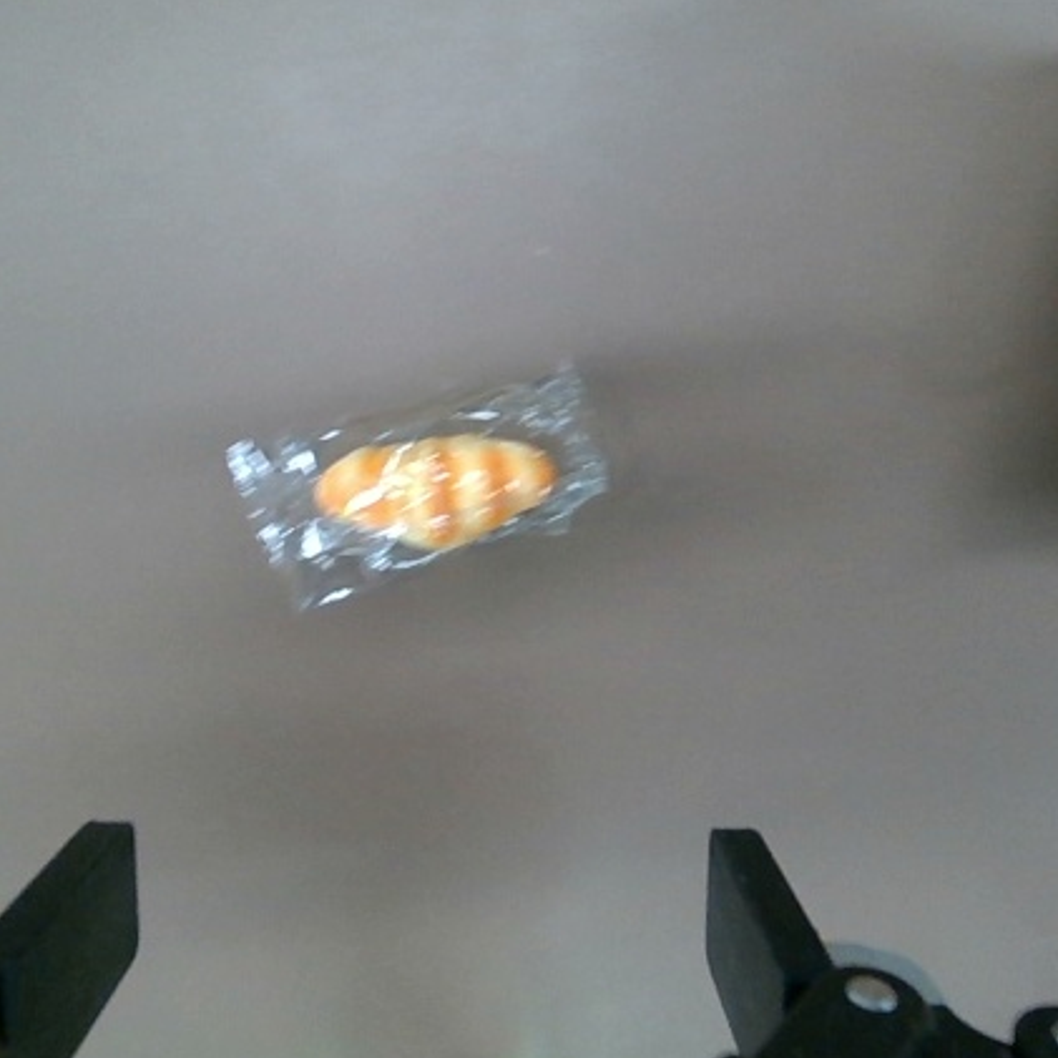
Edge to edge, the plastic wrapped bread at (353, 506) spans 8 centimetres.
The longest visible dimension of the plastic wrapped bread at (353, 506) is 20 centimetres.
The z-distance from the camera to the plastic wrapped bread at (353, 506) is 55 centimetres.
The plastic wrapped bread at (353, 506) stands 3 centimetres high.
